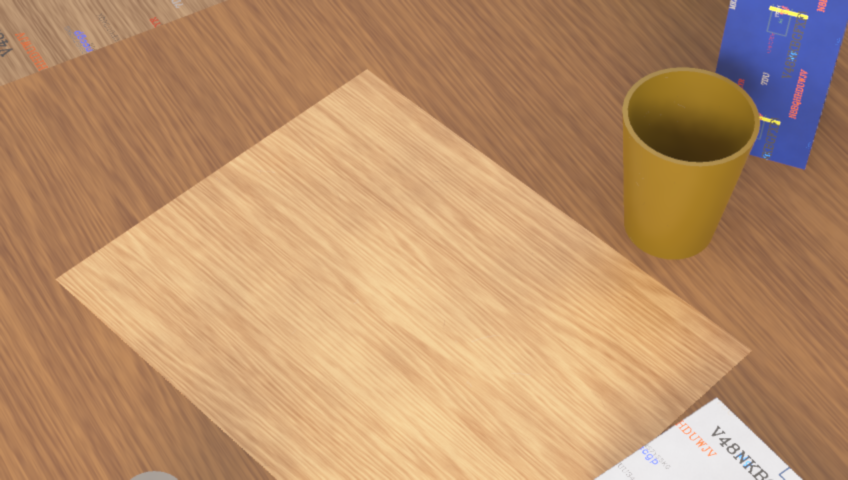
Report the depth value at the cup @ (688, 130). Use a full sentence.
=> Relative to the camera, the cup @ (688, 130) sits at a depth of 1095 mm.
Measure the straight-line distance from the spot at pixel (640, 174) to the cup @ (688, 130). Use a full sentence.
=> The spot at pixel (640, 174) and the cup @ (688, 130) sit about 67 mm from each other.
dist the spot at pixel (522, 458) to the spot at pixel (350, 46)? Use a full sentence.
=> The spot at pixel (522, 458) and the spot at pixel (350, 46) are 347 mm apart.
